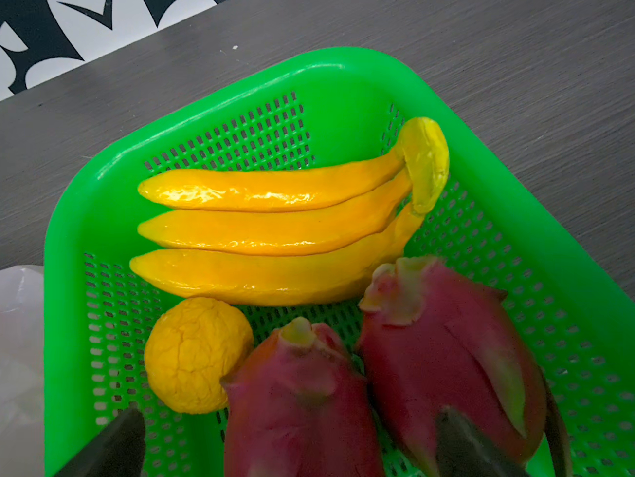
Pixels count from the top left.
Prompt: Out of the spot at pixel 370,337 and the spot at pixel 492,77, which one is the farther away? Use a full sentence.
Response: Of the spot at pixel 370,337 and the spot at pixel 492,77, the one farther from the camera is the spot at pixel 492,77.

Prompt: Range to the spot at pixel 615,29? Use a full sentence.
Response: The camera is separated from the spot at pixel 615,29 by 0.352 meters.

Prompt: So how much further back is the spot at pixel 535,260 than the spot at pixel 281,470, then? Use a full sentence.
Response: The distance from the camera to the spot at pixel 535,260 minus the distance to the spot at pixel 281,470 comes out to 0.037 meters.

